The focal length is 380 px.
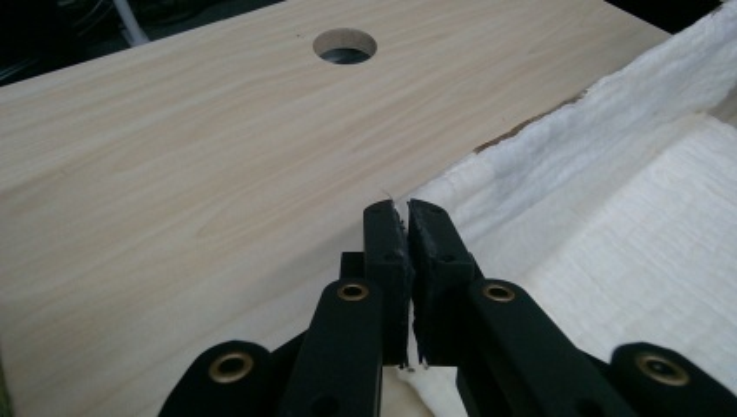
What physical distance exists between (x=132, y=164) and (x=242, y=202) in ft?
0.24

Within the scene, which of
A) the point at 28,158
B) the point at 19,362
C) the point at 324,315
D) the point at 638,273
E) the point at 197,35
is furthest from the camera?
the point at 197,35

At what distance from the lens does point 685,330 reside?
6.97 inches

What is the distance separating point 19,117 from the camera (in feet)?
0.78

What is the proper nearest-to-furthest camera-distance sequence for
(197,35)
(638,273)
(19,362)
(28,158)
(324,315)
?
(324,315), (19,362), (638,273), (28,158), (197,35)

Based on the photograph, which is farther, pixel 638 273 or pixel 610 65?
pixel 610 65

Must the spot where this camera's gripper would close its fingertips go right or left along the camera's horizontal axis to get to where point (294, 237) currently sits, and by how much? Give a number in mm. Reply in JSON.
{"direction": "left", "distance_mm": 48}

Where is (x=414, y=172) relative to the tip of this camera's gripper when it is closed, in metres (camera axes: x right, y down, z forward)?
(0.018, -0.029, 0.112)

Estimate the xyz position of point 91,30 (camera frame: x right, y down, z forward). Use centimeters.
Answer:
(-97.0, -62.5, 130.8)

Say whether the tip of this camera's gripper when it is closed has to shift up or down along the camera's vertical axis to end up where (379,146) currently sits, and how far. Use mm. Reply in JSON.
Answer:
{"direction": "up", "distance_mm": 46}

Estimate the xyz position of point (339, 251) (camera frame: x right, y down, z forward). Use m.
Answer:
(-0.015, 0.022, 0.194)

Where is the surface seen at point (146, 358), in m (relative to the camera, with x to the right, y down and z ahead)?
(-0.095, 0.065, 0.161)

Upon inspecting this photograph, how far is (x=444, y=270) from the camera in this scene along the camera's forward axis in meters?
0.08

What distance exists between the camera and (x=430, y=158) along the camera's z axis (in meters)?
0.23

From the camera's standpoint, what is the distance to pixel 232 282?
0.597 feet

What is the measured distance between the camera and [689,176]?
232mm

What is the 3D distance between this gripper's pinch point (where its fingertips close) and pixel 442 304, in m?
0.04

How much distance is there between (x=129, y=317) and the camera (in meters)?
0.17

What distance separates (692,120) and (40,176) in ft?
1.36

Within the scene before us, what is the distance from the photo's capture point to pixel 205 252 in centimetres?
19.0

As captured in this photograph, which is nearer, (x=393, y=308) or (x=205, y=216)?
(x=393, y=308)

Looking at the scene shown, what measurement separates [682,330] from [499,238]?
9.2cm

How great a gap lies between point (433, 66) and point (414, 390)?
22.4cm

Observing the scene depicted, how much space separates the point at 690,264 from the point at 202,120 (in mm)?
293

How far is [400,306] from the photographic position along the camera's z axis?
0.263 ft

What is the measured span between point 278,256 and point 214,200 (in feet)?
0.17

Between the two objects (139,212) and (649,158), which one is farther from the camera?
(649,158)
